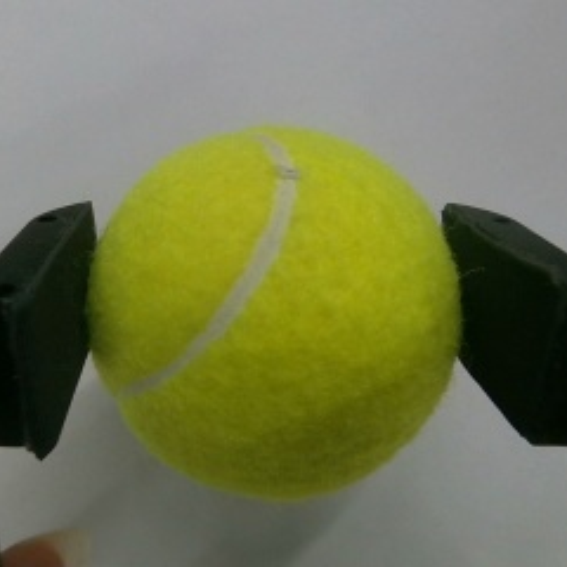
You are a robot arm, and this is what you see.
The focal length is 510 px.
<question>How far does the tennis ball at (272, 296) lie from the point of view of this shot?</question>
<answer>roughly 6.1 cm</answer>
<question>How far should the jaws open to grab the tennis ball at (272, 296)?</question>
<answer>roughly 5.5 cm</answer>
